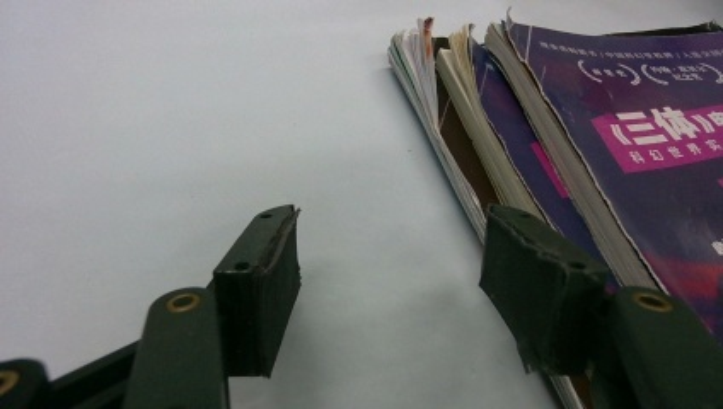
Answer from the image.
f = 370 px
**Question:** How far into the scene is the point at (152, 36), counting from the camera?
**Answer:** 17.9 cm

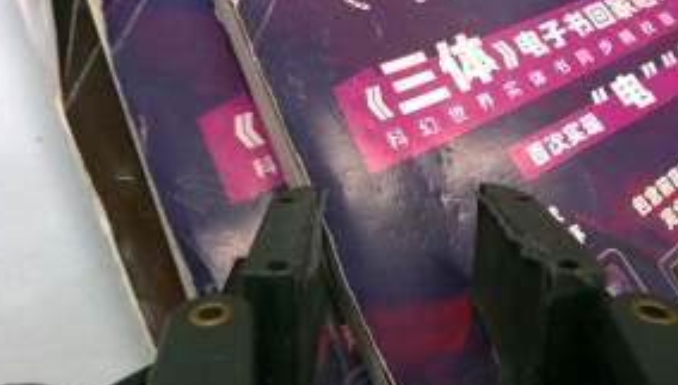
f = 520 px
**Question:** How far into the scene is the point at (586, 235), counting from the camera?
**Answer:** 10.4 cm

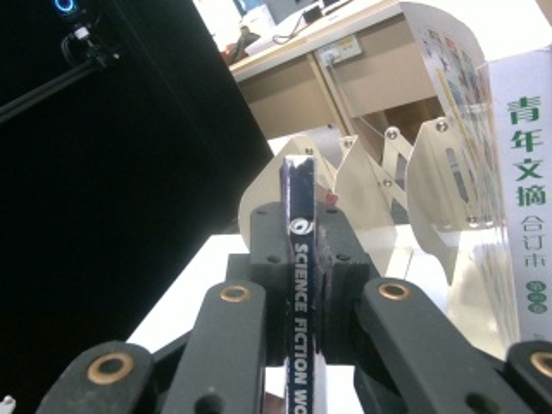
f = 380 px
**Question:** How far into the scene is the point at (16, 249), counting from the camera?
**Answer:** 111.7 cm

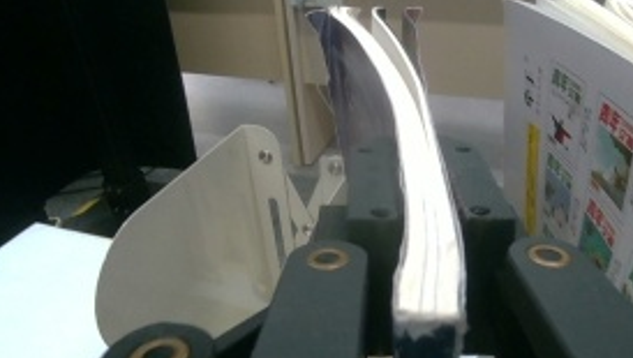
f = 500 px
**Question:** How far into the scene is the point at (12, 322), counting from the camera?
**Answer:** 44.1 cm

